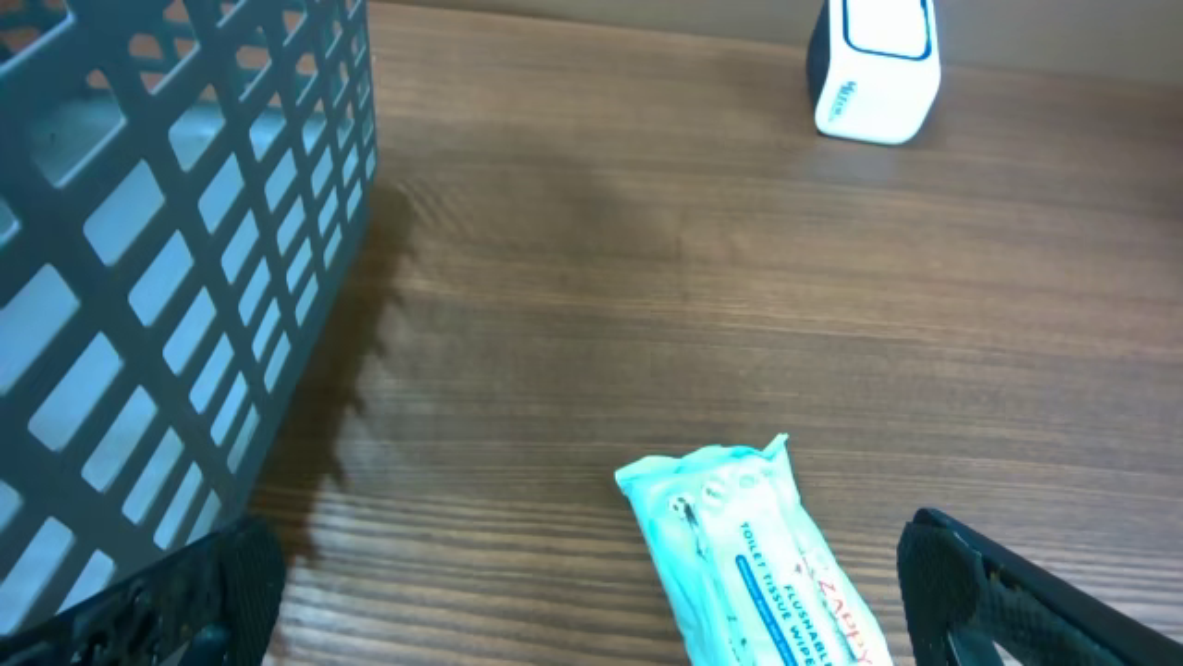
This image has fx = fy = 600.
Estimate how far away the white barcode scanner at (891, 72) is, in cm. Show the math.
Real size ≈ 10.2 cm
Endpoints: (806, 72), (939, 72)
Apparent size = 939 - 806 = 133 px
Distance = focal length * real size / apparent size = 600 * 10.2 / 133 = 46.0 cm
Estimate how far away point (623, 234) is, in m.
0.401
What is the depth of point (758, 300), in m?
0.376
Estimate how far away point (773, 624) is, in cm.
22.8
